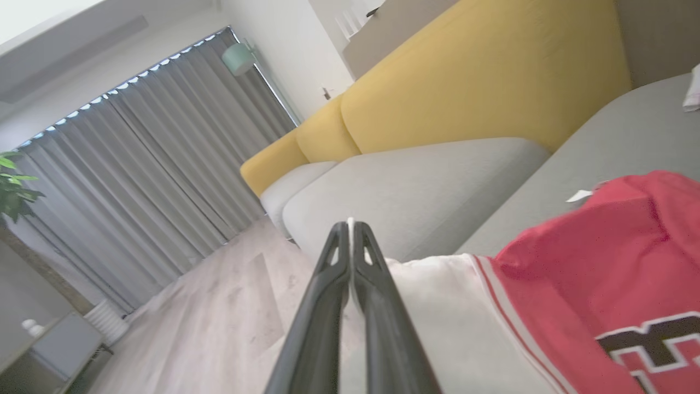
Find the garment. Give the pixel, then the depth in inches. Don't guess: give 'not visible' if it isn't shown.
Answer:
(x=601, y=257), 8.0 inches
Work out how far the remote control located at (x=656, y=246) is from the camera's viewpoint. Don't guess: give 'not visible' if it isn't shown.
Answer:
not visible
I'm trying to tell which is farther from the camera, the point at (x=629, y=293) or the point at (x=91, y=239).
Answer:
The point at (x=91, y=239)
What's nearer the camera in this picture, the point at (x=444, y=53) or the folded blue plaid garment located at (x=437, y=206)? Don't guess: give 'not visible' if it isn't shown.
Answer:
not visible
